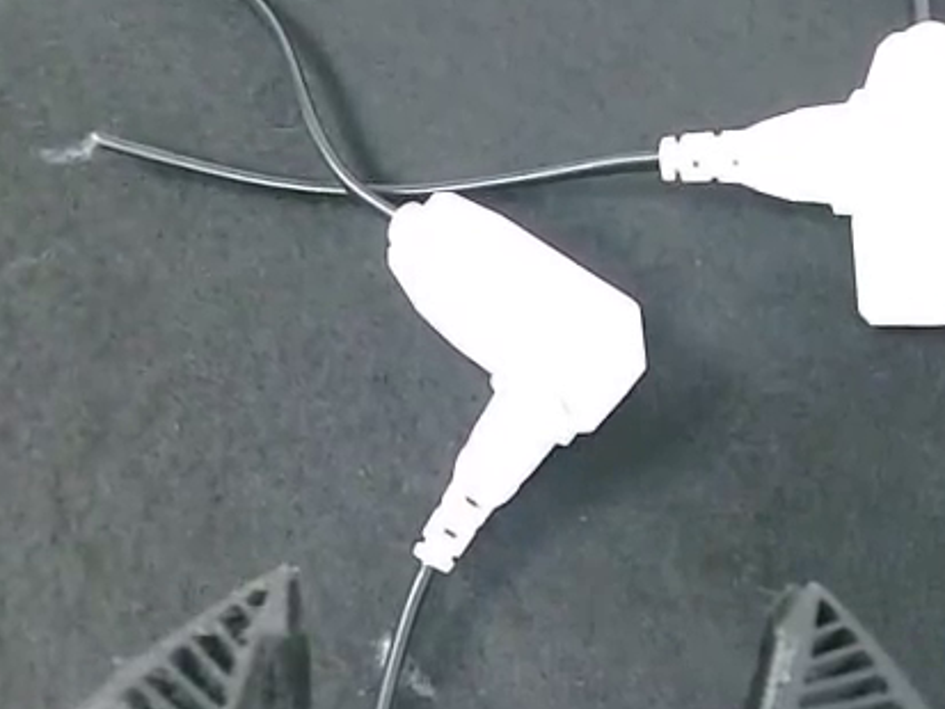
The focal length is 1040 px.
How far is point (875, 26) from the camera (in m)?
0.221
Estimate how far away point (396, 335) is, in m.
0.225
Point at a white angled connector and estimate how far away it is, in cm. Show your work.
Location: (909, 158)
Endpoints: (825, 105), (927, 326)
Size in pixels = sqrt((927 - 825)**2 + (326 - 105)**2) = 243 px
True size ~ 4.6 cm
Depth = focal length * true size / size in pixels = 1040 * 4.6 / 243 = 19.7 cm
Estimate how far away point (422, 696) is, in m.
0.202
